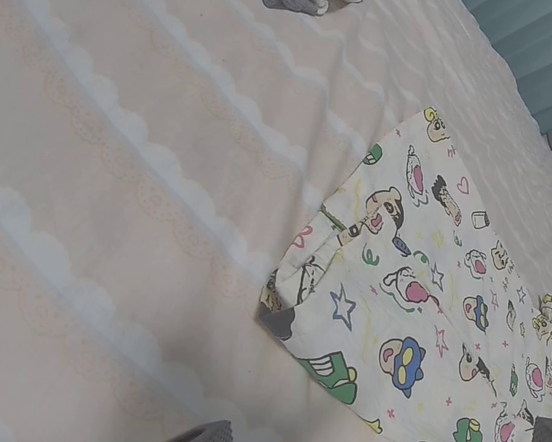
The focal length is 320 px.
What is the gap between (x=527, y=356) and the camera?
0.331m

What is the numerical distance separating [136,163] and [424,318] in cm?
22.7

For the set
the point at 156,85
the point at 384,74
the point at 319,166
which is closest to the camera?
the point at 156,85

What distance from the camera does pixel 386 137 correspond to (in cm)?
29.2

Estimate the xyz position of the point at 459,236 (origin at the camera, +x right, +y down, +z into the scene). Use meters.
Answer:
(0.206, 0.013, 0.324)

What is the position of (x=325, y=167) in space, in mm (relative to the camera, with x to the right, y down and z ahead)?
(37, -42, 249)

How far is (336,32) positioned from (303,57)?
0.080m

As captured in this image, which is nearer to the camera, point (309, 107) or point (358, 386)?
point (358, 386)

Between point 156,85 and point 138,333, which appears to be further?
point 156,85

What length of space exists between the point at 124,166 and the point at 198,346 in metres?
0.102

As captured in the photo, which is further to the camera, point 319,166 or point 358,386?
point 319,166

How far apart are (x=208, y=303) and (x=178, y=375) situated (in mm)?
40

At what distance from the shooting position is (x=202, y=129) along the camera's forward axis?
209mm

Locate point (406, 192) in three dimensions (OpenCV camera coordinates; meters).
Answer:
(0.121, -0.030, 0.286)

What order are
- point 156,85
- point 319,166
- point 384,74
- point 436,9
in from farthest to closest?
point 436,9 → point 384,74 → point 319,166 → point 156,85

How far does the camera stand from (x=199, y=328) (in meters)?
0.163

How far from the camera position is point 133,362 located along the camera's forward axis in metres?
0.143

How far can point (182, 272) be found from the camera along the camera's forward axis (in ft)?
0.560

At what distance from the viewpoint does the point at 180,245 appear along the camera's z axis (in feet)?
0.577

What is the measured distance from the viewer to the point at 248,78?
243 millimetres

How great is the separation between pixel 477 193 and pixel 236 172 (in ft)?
1.047

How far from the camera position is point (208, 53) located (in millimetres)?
234

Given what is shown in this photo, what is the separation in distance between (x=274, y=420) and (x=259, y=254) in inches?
3.77
